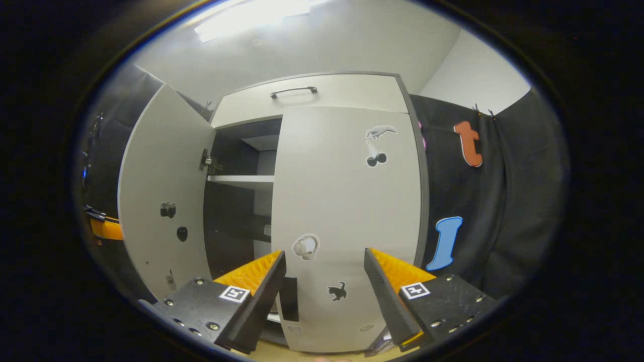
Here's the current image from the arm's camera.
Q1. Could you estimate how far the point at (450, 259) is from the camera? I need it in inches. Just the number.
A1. 20.0

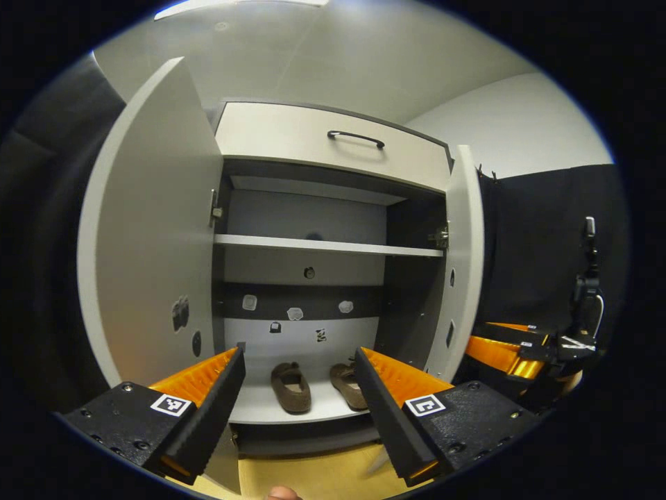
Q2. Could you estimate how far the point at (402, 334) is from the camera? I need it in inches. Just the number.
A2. 22.5

